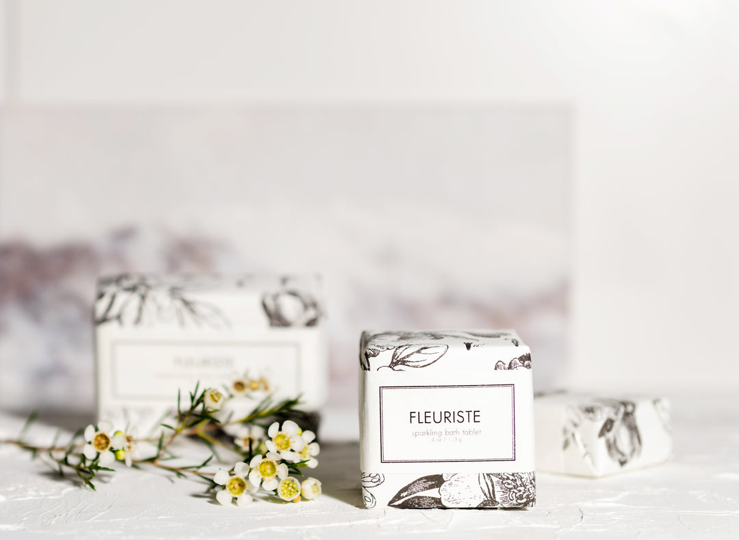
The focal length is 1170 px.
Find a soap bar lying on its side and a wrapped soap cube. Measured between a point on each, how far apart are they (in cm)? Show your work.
Soap bar lying on its side: pixel (600, 433), depth: about 40.2 cm
Wrapped soap cube: pixel (206, 342), depth: about 44.0 cm
Gap in the image plane: about 14.3 cm
Depth gap = 44.0 - 40.2 = 3.8 cm
Distance = sqrt(gap in the image plane^2 + depth gap^2) = sqrt(14.3^2 + 3.8^2) = 14.8 cm
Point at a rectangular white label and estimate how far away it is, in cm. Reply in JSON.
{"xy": [200, 366], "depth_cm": 44.1}
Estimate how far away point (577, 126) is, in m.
0.577
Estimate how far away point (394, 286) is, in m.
0.577
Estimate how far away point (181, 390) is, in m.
0.441
